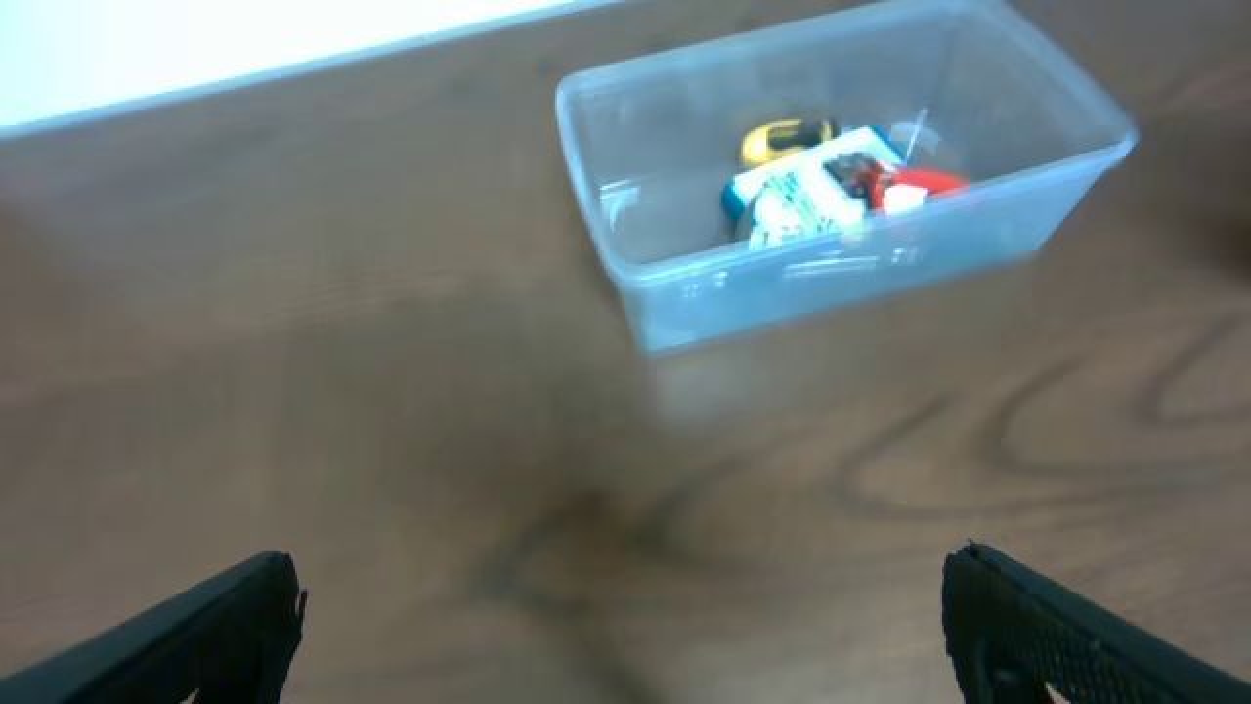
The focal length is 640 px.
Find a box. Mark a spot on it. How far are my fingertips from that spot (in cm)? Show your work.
Where the fingertips would meet: at (625, 578), depth ≈ 9.5 cm
Box: at (935, 69), depth ≈ 48.7 cm
Forward = object depth - fingertip depth = 48.7 - 9.5 = 39.2 cm
Right of the fingertips ≈ 23.6 cm
Down from the fingertips ≈ -25.3 cm
Straight-line distance = √(forward² + right² + down²) = √(39.2² + 23.6² + (-25.3)²) = 52.3 cm
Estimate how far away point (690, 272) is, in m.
0.343
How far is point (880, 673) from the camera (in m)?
0.318
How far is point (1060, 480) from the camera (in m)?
0.362
